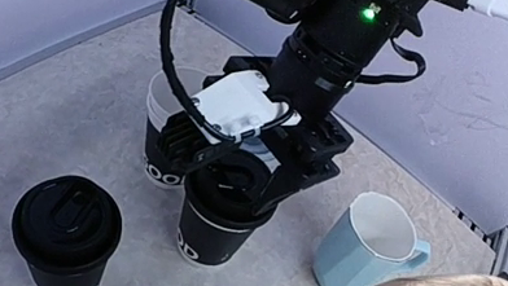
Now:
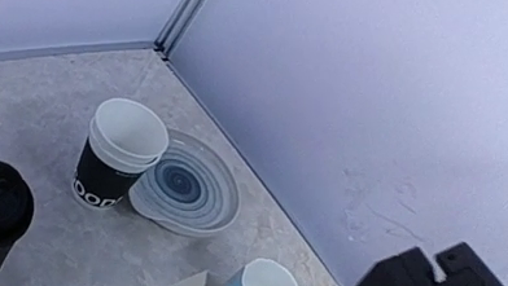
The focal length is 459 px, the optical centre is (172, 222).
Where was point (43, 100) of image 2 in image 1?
[85, 92]
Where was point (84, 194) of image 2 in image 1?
[162, 177]
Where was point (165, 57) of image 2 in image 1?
[190, 10]
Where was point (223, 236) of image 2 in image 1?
hidden
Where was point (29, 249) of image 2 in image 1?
[122, 250]
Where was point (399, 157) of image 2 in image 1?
[460, 47]
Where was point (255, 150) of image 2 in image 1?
hidden
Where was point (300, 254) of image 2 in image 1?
[389, 172]
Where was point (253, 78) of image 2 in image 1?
hidden
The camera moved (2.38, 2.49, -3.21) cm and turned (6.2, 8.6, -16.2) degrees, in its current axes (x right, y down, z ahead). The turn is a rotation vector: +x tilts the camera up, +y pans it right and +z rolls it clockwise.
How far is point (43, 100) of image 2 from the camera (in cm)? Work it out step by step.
In image 1: (85, 92)
Lens distortion: too large to triangulate
Depth by eye ≈ 63.3 cm
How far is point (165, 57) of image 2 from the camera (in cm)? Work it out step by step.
In image 1: (190, 10)
Lens distortion: too large to triangulate
Depth by eye ≈ 89.9 cm
